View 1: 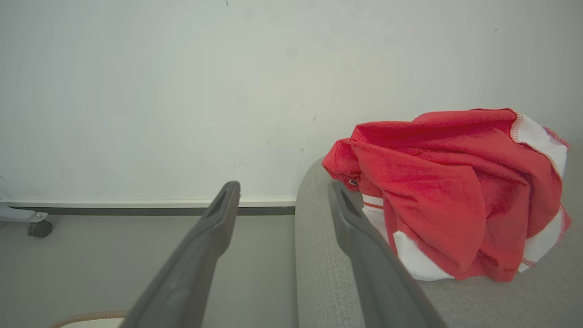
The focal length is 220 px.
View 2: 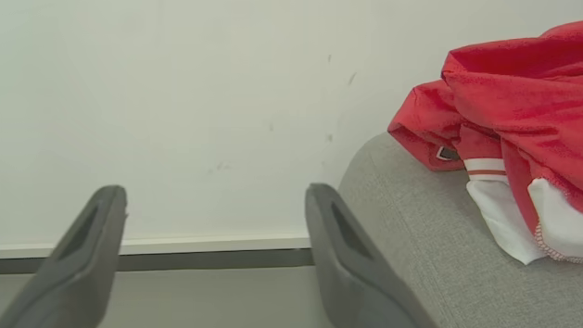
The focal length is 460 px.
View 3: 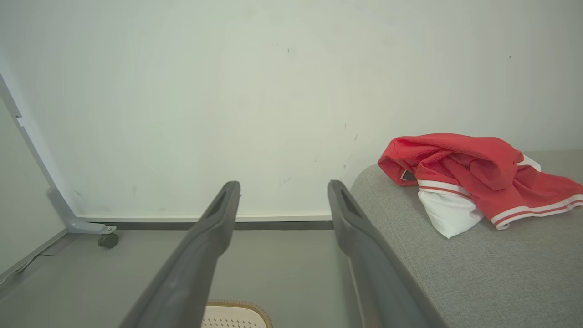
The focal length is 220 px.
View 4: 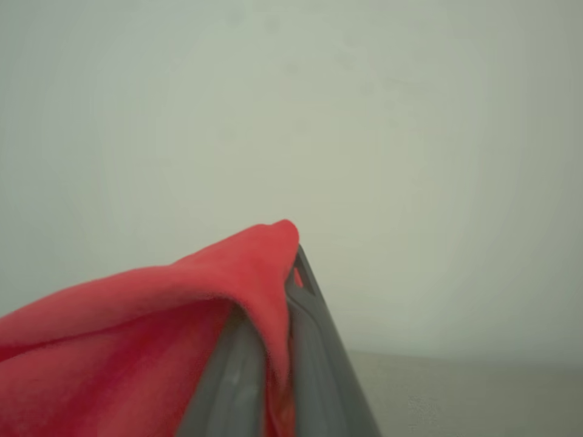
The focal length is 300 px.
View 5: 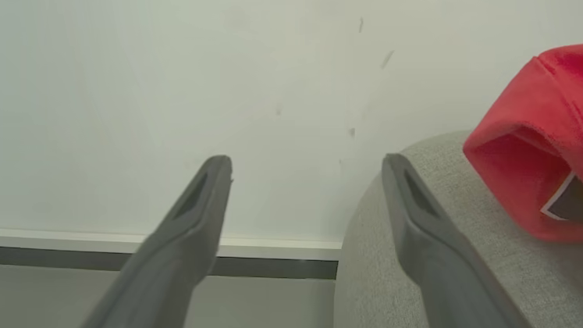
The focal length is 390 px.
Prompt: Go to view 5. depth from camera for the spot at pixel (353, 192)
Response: 477 millimetres

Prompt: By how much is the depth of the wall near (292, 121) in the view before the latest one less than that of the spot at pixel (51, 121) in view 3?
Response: 113 millimetres

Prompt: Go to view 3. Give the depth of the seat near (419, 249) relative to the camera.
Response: 291 millimetres

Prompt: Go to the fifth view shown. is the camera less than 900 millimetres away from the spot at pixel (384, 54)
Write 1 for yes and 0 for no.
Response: 1

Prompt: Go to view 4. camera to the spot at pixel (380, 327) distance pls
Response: 653 millimetres

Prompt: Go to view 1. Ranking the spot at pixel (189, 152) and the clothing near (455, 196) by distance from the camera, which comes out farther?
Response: The spot at pixel (189, 152)

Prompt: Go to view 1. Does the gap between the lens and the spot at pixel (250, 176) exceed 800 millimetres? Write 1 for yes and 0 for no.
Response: 0

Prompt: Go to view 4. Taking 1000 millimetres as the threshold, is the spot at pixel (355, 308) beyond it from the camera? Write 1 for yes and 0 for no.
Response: 0

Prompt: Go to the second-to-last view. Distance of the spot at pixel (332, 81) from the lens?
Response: 552 millimetres

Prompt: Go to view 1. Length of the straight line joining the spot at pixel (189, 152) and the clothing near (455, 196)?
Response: 598 millimetres

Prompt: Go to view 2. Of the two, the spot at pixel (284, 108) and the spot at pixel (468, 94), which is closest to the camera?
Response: The spot at pixel (468, 94)

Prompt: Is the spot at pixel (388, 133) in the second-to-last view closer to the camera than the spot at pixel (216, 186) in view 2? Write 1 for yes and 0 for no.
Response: 1

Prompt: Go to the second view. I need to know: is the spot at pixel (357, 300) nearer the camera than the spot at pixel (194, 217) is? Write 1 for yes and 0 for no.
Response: 1

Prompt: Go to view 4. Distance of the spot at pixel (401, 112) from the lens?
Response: 561 millimetres

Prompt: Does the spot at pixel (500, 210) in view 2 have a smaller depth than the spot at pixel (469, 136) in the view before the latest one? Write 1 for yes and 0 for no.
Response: 1

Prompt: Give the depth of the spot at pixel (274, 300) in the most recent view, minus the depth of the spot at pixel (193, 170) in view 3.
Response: -191 millimetres

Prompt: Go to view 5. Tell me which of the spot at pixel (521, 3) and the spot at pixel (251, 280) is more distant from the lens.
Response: The spot at pixel (251, 280)

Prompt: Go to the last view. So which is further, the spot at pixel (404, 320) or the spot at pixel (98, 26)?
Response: The spot at pixel (98, 26)

